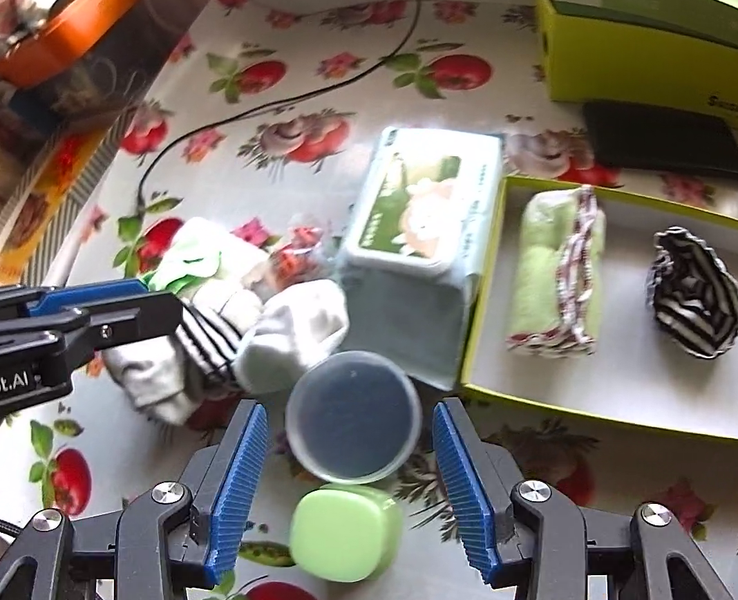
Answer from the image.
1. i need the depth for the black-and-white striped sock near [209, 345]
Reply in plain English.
Roughly 25.8 centimeters from the viewpoint.
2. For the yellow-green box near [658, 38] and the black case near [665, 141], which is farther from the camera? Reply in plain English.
The black case, by depth.
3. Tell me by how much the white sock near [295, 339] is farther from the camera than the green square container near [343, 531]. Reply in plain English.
It's 4.4 centimeters farther away.
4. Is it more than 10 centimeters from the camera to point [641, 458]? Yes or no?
Yes
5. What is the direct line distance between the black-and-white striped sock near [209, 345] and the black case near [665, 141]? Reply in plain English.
It comes to 39.9 centimeters.
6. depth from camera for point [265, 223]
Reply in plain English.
Estimated at 35.9 centimeters.
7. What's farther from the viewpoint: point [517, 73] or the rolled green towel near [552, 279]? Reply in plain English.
My answer is point [517, 73].
